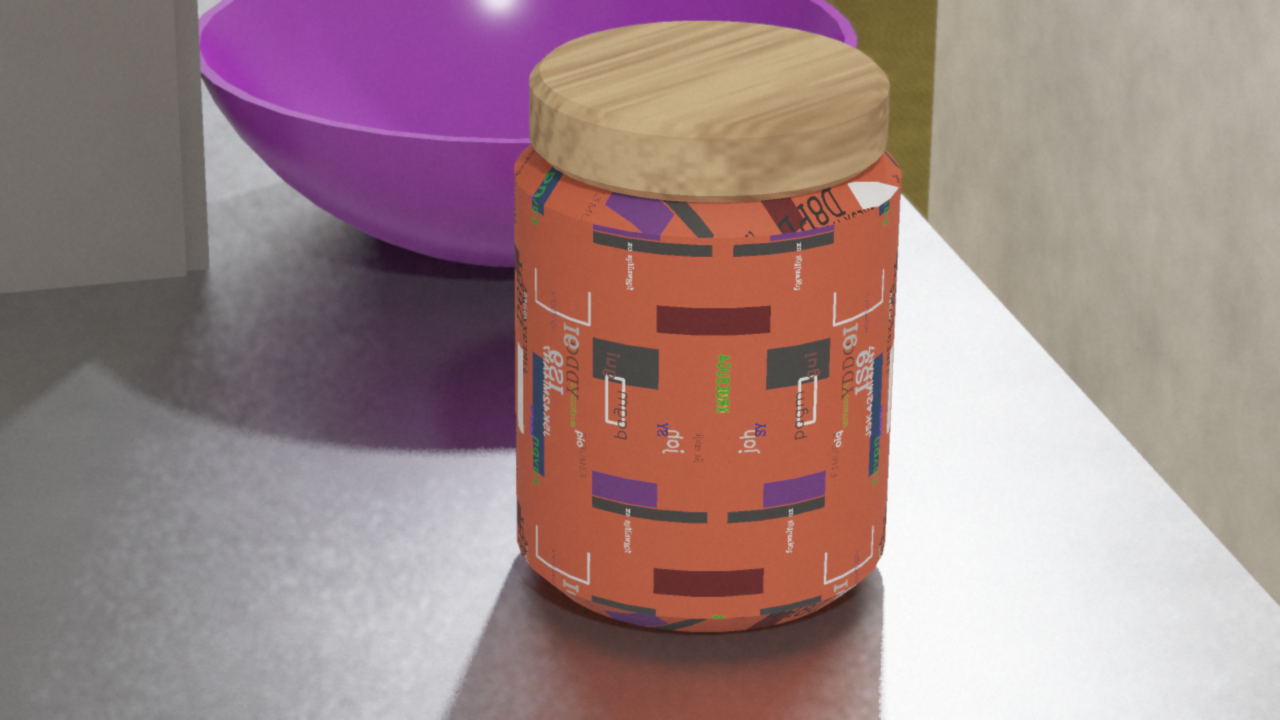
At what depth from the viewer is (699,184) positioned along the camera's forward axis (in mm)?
586

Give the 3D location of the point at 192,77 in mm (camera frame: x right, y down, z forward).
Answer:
(-108, -68, 781)

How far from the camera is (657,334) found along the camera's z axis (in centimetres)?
59.5

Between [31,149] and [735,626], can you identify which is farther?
[31,149]

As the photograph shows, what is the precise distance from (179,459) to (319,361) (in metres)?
0.060

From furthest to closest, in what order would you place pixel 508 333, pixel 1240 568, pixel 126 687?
pixel 508 333
pixel 1240 568
pixel 126 687

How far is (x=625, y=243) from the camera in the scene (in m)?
0.591

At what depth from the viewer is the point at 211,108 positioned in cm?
91.7

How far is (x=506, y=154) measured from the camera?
0.746 metres

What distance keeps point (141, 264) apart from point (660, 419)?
0.231m

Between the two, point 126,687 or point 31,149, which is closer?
point 126,687

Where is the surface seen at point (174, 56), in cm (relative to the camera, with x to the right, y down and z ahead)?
(-11.2, -7.3, 77.4)

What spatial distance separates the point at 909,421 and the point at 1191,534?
78 mm

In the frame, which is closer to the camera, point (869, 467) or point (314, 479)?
point (869, 467)

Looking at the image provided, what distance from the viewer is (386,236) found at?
793 mm

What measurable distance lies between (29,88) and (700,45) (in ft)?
0.688

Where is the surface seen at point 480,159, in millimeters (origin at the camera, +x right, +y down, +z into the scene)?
(-37, -46, 747)

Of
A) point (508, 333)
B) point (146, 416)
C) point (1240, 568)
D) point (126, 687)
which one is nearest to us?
point (126, 687)

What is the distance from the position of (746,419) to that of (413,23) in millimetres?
315

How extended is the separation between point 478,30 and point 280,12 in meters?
0.060

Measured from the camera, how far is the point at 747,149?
58.4cm

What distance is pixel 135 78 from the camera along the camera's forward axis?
774 mm

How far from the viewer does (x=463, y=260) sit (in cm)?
79.9
